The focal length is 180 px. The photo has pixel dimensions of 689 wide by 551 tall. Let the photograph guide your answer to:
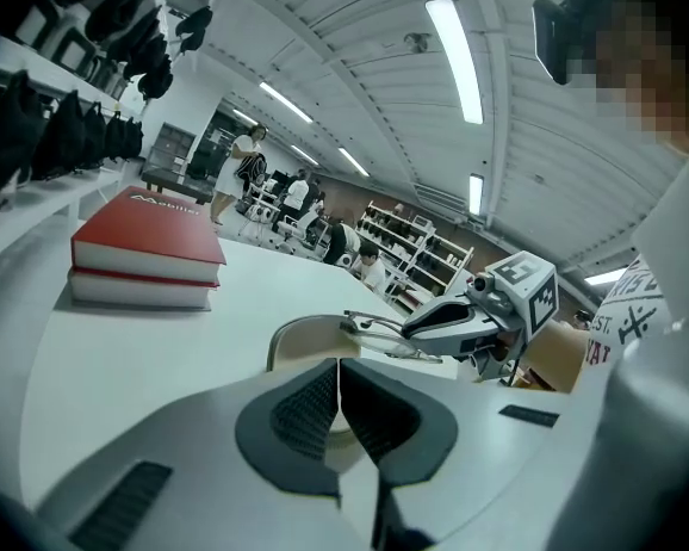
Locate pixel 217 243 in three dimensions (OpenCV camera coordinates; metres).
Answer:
(-0.181, -0.045, 0.220)

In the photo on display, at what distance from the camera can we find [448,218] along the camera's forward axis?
13.154ft

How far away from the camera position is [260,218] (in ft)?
12.96

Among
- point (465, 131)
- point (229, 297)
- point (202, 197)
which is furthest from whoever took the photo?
point (465, 131)

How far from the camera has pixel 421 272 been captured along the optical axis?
404.2cm

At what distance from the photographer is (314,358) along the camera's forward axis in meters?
0.23

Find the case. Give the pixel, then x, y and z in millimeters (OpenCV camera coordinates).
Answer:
[304, 340], at (-49, 81, 214)

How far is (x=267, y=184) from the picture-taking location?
13.646ft

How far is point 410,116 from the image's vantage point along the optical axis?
209.4 centimetres

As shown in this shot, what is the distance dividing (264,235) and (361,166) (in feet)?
10.19

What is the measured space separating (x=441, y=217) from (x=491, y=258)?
5.023 feet

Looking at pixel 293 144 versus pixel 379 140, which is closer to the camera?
pixel 379 140

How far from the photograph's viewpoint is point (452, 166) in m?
2.72

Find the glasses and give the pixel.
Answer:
(376, 322)

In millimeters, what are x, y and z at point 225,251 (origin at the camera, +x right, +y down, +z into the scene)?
(-280, -57, 373)

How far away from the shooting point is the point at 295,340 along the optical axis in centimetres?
19.9

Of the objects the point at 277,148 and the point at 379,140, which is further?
the point at 277,148

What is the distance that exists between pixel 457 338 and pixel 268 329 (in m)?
0.24

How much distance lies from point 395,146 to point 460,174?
1.35 m
